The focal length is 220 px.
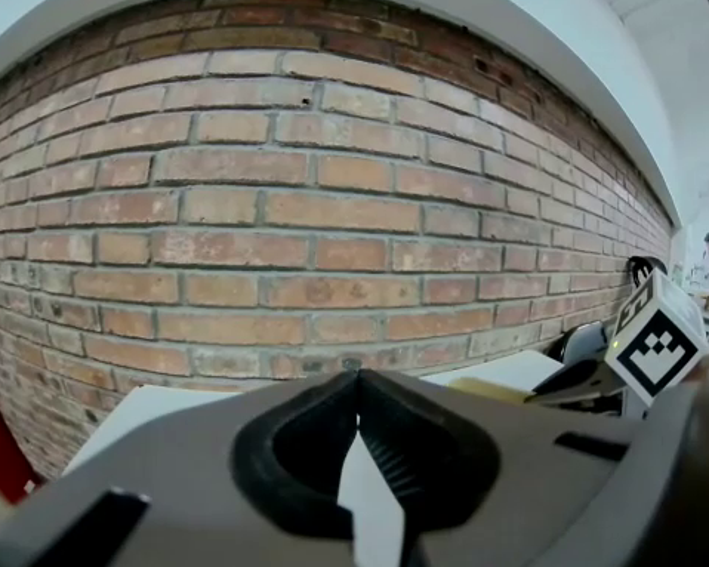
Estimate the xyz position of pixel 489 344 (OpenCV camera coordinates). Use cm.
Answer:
(27.3, 12.8, 41.3)

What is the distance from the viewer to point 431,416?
0.068 meters

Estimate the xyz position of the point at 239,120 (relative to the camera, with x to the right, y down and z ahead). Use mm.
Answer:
(-163, -225, 245)

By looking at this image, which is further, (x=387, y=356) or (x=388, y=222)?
(x=387, y=356)

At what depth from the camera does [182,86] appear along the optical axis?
21.0 centimetres

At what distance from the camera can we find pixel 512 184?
0.361 meters

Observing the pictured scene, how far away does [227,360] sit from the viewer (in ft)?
1.002

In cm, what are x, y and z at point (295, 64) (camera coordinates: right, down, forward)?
(-9.0, -32.7, 24.0)

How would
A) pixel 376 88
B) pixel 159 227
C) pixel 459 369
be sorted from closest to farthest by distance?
pixel 159 227 → pixel 376 88 → pixel 459 369

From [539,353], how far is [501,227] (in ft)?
1.195

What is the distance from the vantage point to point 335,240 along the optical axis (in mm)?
308

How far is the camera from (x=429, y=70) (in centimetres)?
28.2

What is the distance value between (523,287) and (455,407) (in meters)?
0.468

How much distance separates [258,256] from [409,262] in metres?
0.221

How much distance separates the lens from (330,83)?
0.849 ft

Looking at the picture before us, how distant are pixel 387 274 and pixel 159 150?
0.389 metres

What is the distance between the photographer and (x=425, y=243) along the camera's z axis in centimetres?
33.9

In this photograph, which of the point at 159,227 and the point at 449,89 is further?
the point at 449,89

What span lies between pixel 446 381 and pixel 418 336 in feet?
0.328

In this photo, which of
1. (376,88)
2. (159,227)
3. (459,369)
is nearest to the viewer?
(159,227)

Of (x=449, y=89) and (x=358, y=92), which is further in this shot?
(x=449, y=89)

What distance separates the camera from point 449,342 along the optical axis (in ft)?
1.266

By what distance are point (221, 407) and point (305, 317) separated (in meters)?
0.251
